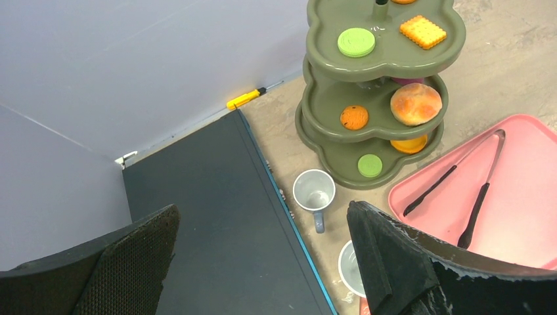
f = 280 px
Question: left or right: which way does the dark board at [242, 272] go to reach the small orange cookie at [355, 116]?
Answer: right

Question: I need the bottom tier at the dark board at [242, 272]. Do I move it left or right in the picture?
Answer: left

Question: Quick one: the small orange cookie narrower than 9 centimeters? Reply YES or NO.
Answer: YES

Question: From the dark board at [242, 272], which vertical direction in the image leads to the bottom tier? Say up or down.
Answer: up

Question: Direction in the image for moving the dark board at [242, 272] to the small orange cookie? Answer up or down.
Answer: up

